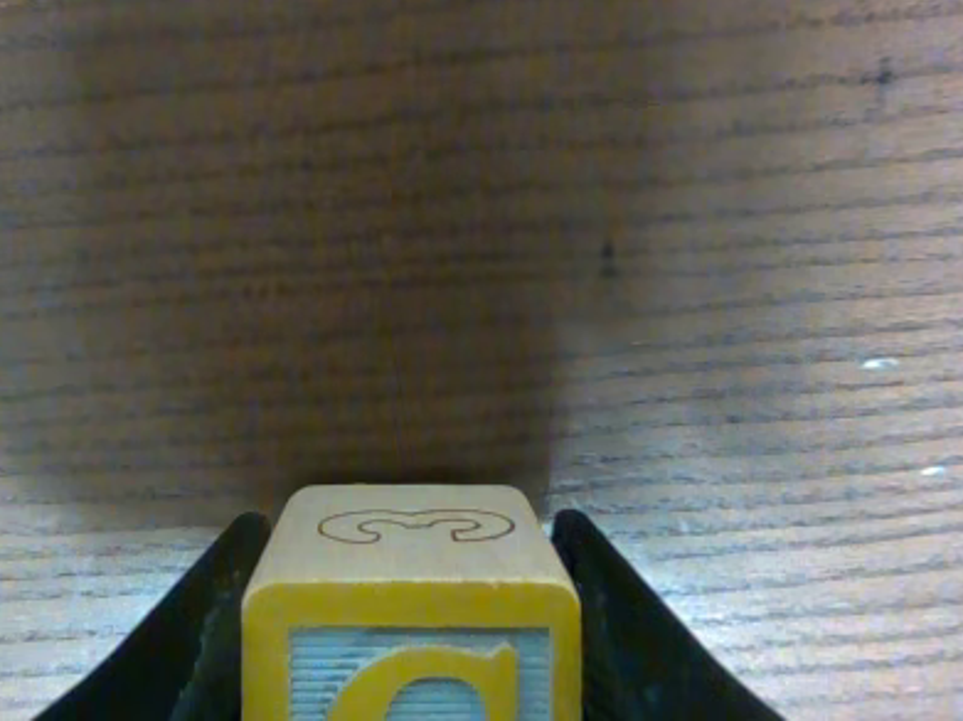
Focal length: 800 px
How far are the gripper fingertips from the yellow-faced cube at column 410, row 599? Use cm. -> 2.6 cm
